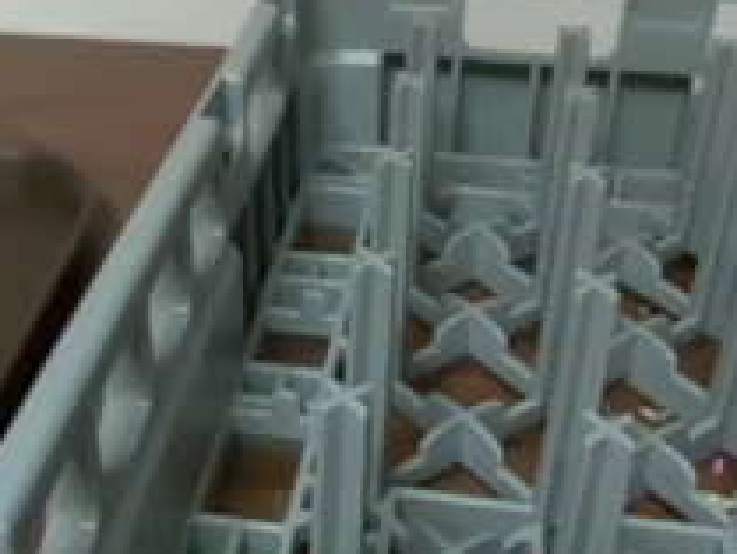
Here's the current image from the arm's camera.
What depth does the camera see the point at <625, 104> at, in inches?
roughly 18.4 inches

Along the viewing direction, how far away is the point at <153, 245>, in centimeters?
roughly 26.5 centimeters

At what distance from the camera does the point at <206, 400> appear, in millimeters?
roughly 319 millimeters

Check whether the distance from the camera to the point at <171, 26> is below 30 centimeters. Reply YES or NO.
NO

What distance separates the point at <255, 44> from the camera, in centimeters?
roughly 37.9 centimeters

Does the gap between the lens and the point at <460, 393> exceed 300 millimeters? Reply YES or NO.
YES

